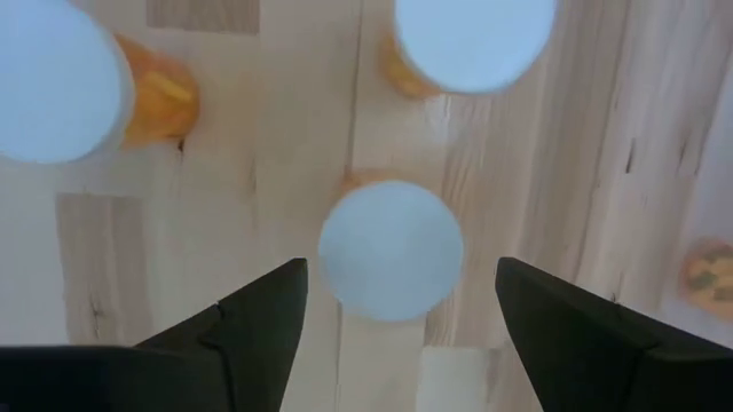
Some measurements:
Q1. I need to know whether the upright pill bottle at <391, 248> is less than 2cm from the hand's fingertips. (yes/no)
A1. Yes.

